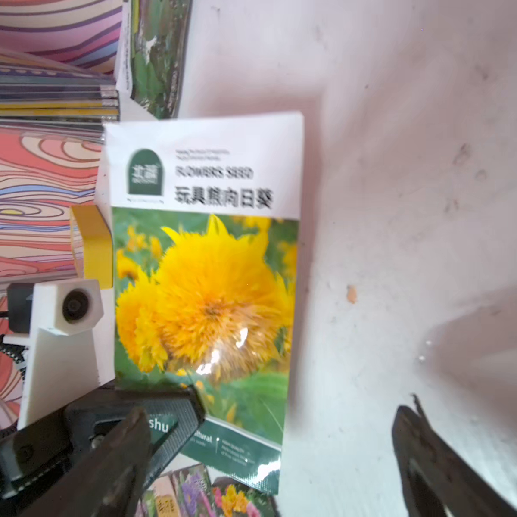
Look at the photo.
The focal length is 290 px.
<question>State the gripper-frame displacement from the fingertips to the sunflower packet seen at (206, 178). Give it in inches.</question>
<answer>1.4 inches left, 2.2 inches up and 3.5 inches forward</answer>
